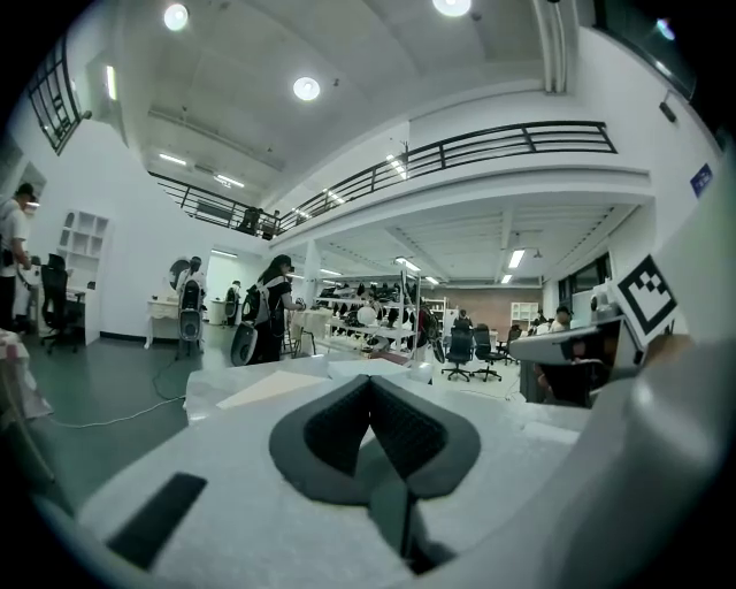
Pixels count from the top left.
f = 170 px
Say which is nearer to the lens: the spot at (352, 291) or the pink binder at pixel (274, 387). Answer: Should be the pink binder at pixel (274, 387).
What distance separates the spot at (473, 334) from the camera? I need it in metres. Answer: About 3.621m.
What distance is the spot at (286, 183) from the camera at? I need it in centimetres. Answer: Depth: 534.3cm.
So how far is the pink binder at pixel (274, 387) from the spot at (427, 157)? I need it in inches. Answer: Best guess: 130.4in.
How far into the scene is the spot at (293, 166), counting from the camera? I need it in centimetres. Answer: Maybe 504.7cm.
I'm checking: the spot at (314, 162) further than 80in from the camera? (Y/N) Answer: Y
